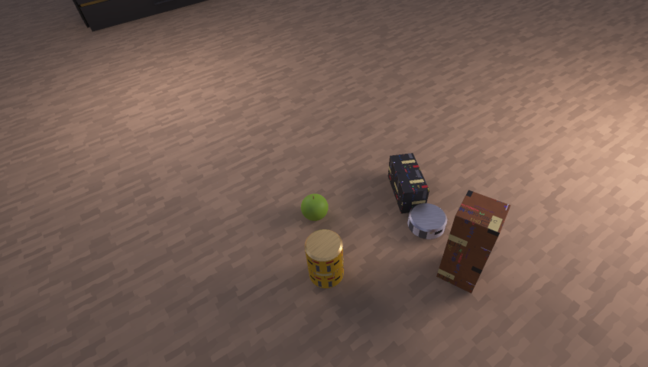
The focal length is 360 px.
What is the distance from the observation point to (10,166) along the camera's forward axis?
1.10 meters

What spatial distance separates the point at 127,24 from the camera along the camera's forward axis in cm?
185.6

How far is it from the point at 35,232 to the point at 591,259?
1.29m

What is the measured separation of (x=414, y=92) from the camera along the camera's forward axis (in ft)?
4.11

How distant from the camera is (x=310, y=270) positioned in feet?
2.38

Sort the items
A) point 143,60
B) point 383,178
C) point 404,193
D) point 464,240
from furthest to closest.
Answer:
point 143,60 → point 383,178 → point 404,193 → point 464,240

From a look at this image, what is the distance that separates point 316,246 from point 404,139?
1.714 ft

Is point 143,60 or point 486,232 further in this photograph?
point 143,60

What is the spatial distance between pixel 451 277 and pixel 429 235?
0.359ft

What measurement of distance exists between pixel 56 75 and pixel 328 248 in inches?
58.67

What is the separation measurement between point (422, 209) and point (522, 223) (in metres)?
0.23

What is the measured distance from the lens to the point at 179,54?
157.0cm

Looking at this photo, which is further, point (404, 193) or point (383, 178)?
point (383, 178)

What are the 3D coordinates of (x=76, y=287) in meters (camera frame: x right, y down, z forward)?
(-0.539, 0.225, 0.790)

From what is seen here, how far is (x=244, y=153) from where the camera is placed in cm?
107.6

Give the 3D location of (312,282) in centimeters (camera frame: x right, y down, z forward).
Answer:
(-2.5, 20.8, 76.4)

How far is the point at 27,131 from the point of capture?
48.13 inches

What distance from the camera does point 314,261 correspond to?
683 mm

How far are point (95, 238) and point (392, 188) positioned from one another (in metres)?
0.74

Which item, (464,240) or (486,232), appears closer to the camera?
(486,232)

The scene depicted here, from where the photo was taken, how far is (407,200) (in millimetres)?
848

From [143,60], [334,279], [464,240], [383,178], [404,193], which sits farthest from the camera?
[143,60]

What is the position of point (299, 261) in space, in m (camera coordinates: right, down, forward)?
(-0.055, 0.172, 0.803)
